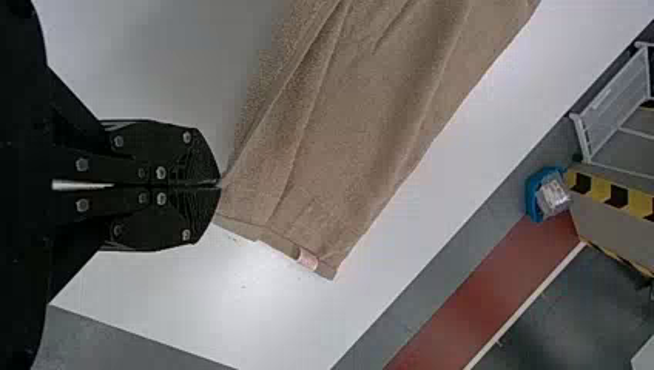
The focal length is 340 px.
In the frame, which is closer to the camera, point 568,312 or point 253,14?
point 253,14

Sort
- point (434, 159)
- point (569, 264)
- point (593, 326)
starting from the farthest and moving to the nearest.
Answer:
1. point (593, 326)
2. point (569, 264)
3. point (434, 159)

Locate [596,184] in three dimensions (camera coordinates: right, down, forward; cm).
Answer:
(152.5, 0.4, 191.5)

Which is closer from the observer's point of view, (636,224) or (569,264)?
(636,224)

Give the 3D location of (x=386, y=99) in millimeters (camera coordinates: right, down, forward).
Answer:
(58, -89, 354)

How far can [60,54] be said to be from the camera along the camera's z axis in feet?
0.792

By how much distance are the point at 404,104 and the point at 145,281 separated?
31.5 centimetres

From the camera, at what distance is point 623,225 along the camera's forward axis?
1916 mm

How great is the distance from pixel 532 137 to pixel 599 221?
212.0 cm

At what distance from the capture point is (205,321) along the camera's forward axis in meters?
0.364

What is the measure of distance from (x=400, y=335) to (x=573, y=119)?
1542mm

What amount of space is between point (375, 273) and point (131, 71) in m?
0.358

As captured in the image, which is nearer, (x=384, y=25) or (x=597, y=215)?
(x=384, y=25)

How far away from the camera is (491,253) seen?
2.056 m

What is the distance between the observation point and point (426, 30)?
0.339 metres

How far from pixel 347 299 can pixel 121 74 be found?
0.359 meters

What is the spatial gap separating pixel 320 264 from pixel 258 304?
85mm

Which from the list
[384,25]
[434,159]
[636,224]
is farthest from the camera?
[636,224]

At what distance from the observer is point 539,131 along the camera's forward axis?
1.624 ft

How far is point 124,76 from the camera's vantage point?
26.2 cm

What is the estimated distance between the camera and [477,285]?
83.79 inches

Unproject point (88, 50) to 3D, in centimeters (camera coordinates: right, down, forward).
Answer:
(-18.1, -10.0, 24.7)

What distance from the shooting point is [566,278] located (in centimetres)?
270.8
